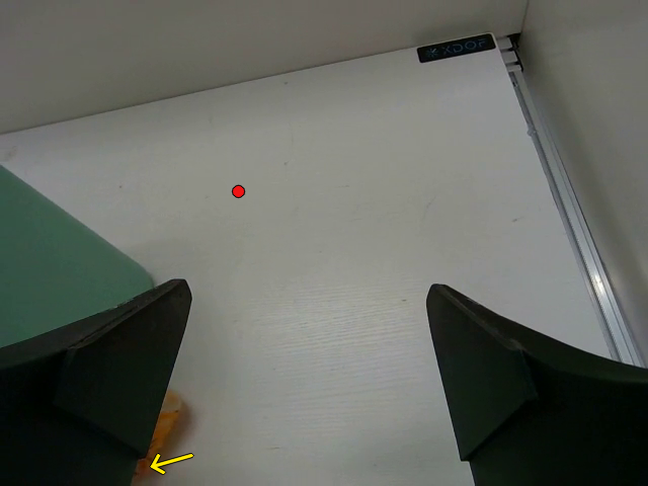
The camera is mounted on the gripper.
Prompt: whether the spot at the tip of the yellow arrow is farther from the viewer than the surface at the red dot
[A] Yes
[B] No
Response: [B] No

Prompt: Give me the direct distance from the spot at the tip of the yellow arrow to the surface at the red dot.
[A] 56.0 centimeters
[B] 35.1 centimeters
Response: [B] 35.1 centimeters

